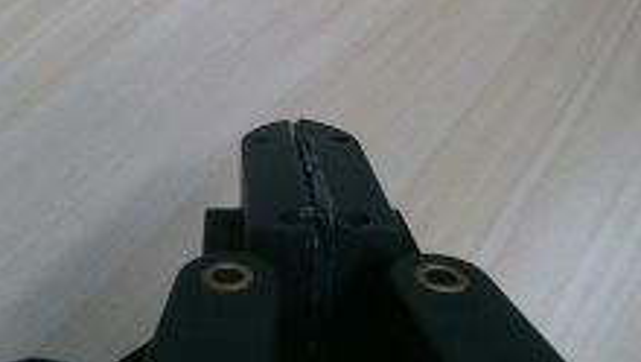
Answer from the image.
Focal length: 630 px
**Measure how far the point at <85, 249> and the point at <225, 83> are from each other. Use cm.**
5.6 centimeters

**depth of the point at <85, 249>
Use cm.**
Around 14.0 centimeters.

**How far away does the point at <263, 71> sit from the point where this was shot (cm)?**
Roughly 17.0 centimeters.

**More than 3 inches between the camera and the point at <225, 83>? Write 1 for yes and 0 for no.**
1

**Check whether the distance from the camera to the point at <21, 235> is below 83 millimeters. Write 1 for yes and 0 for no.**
0

